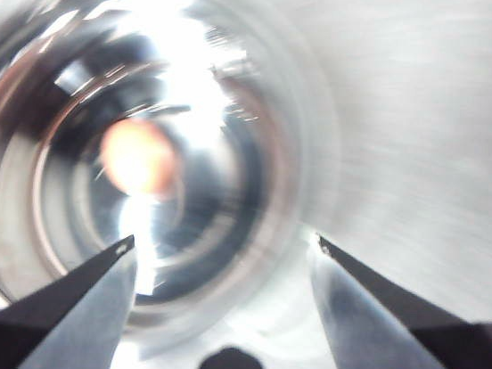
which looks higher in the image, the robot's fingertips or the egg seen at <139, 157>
The egg seen at <139, 157> is higher in the image.
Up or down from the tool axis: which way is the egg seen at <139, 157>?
To aim directly at the egg seen at <139, 157>, the end effector must shift, in its own frame, down.
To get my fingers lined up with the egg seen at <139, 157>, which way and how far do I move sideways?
The horizontal offset in the image from the tool tip to the egg seen at <139, 157> is 5.8 centimetres to the left.
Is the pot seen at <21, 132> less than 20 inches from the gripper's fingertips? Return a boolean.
True
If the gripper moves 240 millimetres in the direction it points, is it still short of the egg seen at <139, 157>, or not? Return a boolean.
False
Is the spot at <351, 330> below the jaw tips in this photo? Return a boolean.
True.
